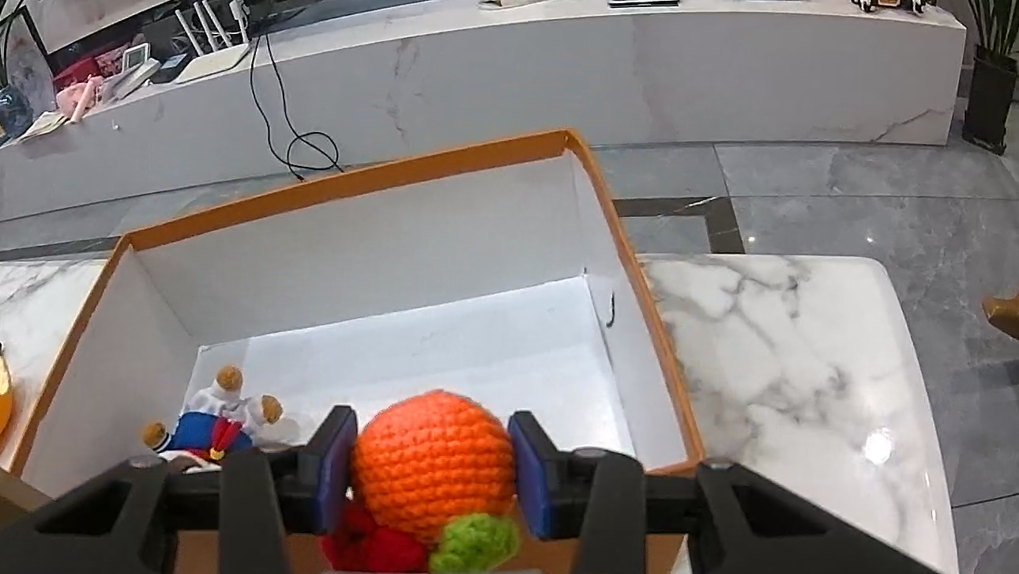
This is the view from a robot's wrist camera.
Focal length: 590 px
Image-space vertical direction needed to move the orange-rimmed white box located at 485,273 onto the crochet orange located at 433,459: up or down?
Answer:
Down
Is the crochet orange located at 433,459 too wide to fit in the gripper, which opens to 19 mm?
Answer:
Yes
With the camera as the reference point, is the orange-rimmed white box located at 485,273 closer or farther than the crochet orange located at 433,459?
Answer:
Farther
